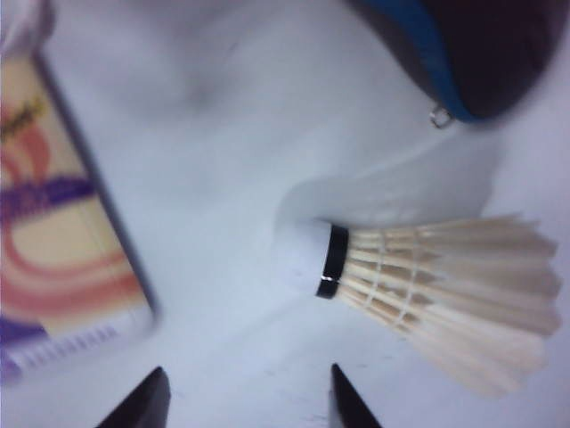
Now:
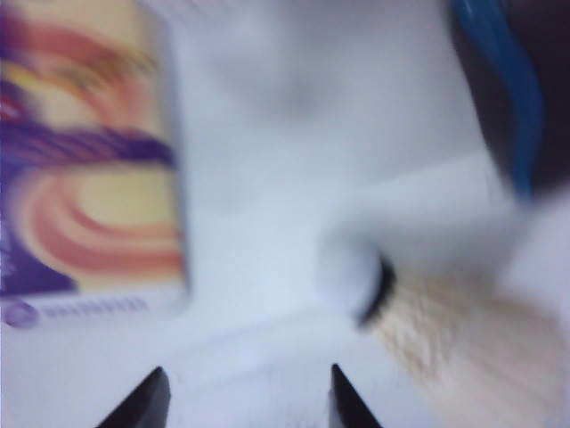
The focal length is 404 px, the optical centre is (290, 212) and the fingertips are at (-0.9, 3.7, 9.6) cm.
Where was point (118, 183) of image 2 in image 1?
[45, 228]
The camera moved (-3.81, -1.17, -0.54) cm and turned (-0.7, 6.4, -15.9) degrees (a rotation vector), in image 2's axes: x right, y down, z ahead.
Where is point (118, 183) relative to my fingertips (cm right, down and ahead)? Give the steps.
In image 1: (45, 228)
Lens distortion: small
Corrected for the turn = (45, 228) rotated by (0.7, -6.4, 15.9) degrees = (-15, 144)
Shift in x = -15 − 118 = -133 px
Pixels from centre = -15 − 290 = -305 px
Depth = (focal length × move right − pixels from centre × move ahead) / shift = (404 × (-3.81) − (-305) × (-0.54)) / (-133) = (-1539.24 − 164.7) / (-133) = -1703.94 / (-133) = 12.8 cm
Right of the camera = (x − centre x) × depth / focal length = (118 − 290) × 12.8 / 404 = -5.4 cm
Down from the camera = (y − centre y) × depth / focal length = (183 − 212) × 12.8 / 404 = -0.9 cm
From the fingertips = (right, down, depth) − fingertips = (-5.4, -0.9, 12.8) − (-0.9, 3.7, 9.6) = (-4.5, -4.6, 3.2) cm
Would closing now pinch that exact spot? no
